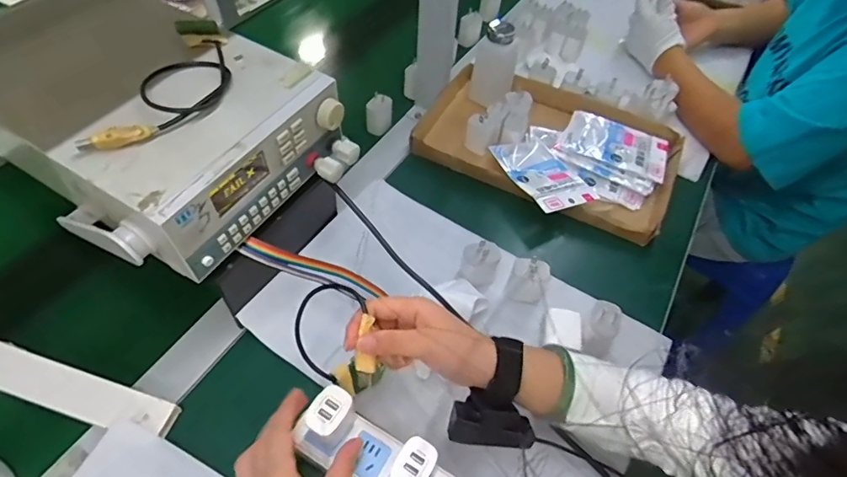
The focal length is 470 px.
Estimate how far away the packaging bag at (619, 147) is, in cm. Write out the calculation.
Edge pixels: (563, 130), (666, 166)
True size ≈ 16.3 cm
Size in pixels = √((666 − 563)² + (166 − 130)²) = 109 px
Distance from the camera = focal length × true size / size in pixels = 470 × 16.3 / 109 = 70.3 cm
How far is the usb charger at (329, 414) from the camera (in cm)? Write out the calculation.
Edge pixels: (347, 391), (311, 443)
True size ≈ 5.6 cm
Size in pixels = √((347 − 311)² + (443 − 391)²) = 63 px
Distance from the camera = focal length × true size / size in pixels = 470 × 5.6 / 63 = 41.8 cm
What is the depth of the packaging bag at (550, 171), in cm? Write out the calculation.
Edge pixels: (489, 147), (598, 198)
True size ≈ 16.8 cm
Size in pixels = √((598 − 489)² + (198 − 147)²) = 120 px
Distance from the camera = focal length × true size / size in pixels = 470 × 16.8 / 120 = 65.8 cm
